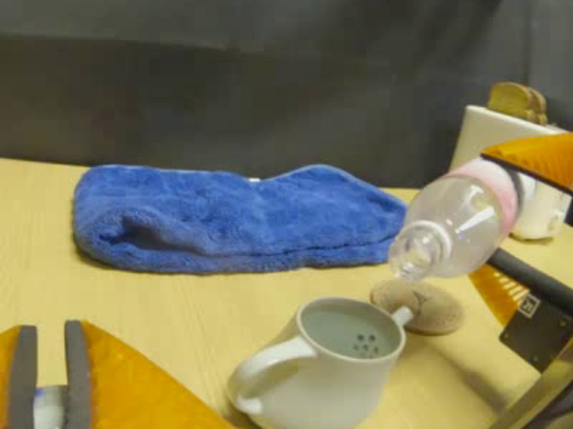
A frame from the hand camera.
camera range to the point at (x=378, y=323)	26 centimeters
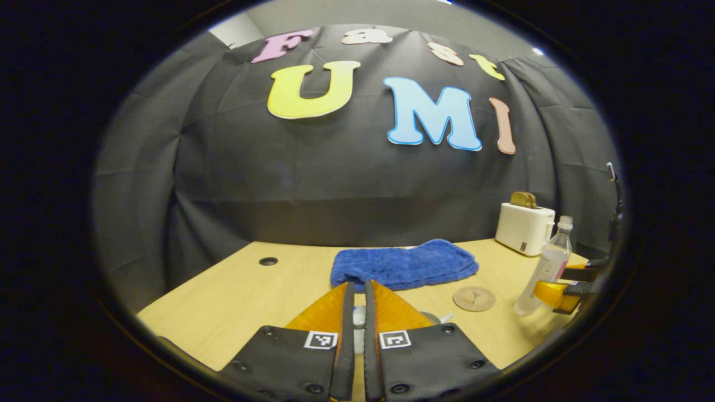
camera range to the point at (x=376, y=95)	53 centimeters
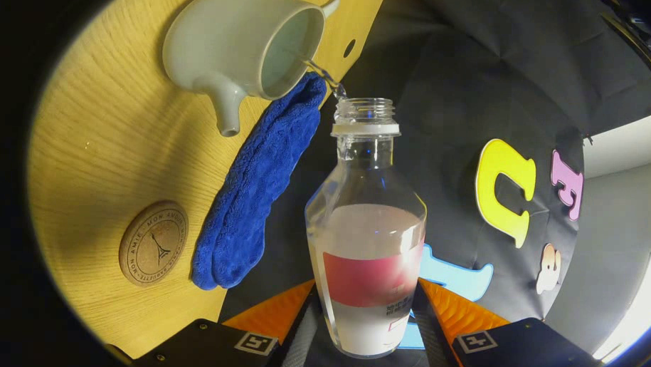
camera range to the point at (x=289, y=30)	11 centimeters
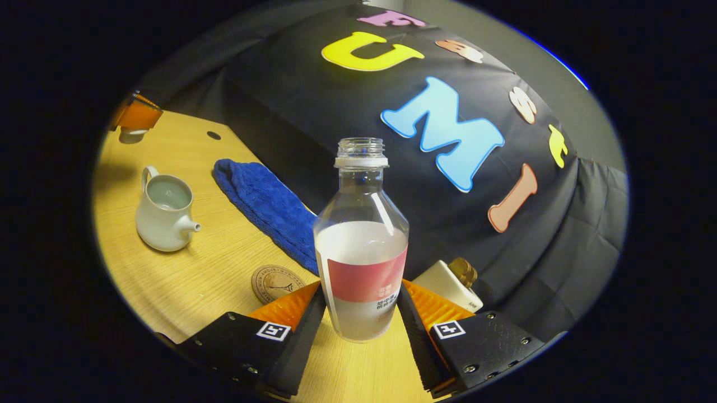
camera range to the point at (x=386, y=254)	9 centimeters
